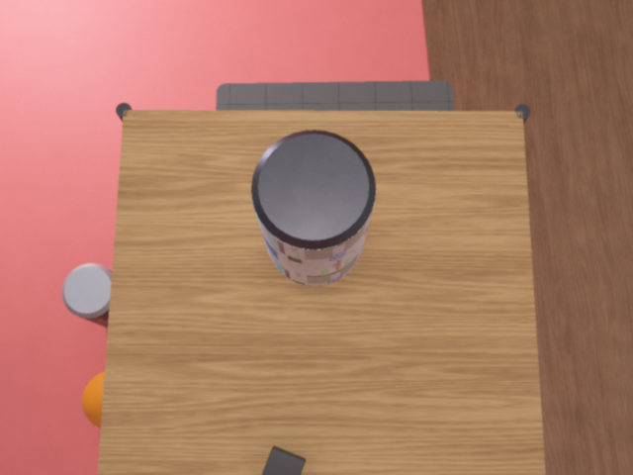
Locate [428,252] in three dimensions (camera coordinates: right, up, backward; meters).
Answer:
(0.076, -0.010, -0.500)

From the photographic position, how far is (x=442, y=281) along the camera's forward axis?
19.51 inches

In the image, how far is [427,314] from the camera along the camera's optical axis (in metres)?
0.490

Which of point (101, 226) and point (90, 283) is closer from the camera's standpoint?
point (90, 283)

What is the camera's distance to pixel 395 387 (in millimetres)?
479

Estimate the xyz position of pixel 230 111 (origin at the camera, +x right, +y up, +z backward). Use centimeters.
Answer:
(-6.1, 9.0, -52.4)

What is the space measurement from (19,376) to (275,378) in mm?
451

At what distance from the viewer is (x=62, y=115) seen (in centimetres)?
88.3

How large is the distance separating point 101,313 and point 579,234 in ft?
4.223

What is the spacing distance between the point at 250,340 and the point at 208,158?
13.1cm

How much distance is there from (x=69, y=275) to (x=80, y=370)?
0.158 meters

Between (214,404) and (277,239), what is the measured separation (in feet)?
0.487

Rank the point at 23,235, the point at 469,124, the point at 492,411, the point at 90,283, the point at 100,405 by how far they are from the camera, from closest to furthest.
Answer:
the point at 492,411 → the point at 469,124 → the point at 90,283 → the point at 100,405 → the point at 23,235

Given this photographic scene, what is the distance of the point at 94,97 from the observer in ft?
2.912

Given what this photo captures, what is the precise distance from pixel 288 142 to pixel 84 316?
38.8 centimetres

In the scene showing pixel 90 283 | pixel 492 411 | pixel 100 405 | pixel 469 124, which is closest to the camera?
pixel 492 411

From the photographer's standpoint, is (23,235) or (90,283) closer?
(90,283)

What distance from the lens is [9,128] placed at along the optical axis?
879 mm

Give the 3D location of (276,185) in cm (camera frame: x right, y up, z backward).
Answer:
(-2.1, 2.7, -38.4)

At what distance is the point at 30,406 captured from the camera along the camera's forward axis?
804mm

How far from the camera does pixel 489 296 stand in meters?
0.493

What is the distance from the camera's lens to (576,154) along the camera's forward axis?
5.702 ft

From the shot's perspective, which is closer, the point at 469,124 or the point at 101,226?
the point at 469,124
